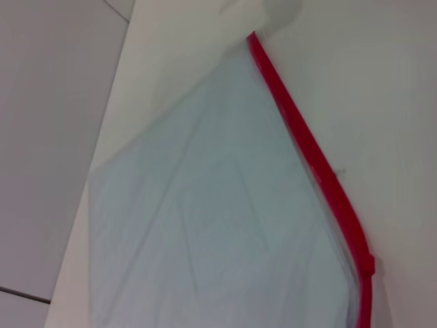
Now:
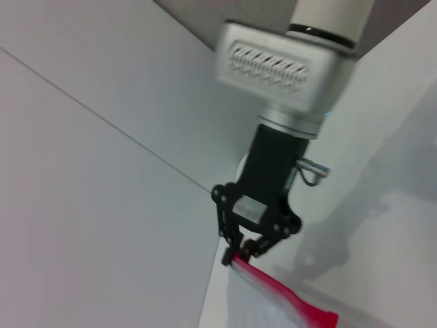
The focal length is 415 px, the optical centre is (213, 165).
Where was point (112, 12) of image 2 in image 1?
out of view
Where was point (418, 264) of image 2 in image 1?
[374, 67]
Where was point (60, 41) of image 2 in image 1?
out of view
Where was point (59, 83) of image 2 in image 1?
out of view
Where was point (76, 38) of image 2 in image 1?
out of view
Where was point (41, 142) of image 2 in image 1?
out of view
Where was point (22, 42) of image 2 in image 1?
out of view
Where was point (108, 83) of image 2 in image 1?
out of view
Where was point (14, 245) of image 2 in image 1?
out of view
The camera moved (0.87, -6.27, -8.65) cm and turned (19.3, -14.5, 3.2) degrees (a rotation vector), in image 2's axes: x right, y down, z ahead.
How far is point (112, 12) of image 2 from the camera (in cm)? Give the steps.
In image 1: out of view, so can't triangulate
Depth by eye ≈ 74.5 cm
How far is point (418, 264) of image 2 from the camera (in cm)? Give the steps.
In image 1: (374, 67)
Lens distortion: small
Corrected for the turn = (374, 67) rotated by (-19.3, 14.5, -3.2) degrees = (502, 193)
Shift in x = 502 - 418 = 84 px
Pixels from centre = 502 - 213 = 289 px
Depth = (focal length × move right - pixels from centre × move ahead) / shift = (415 × 0.87 - 289 × (-8.65)) / 84 = (361.05 - (-2499.85)) / 84 = 2860.9 / 84 = 34.1 cm
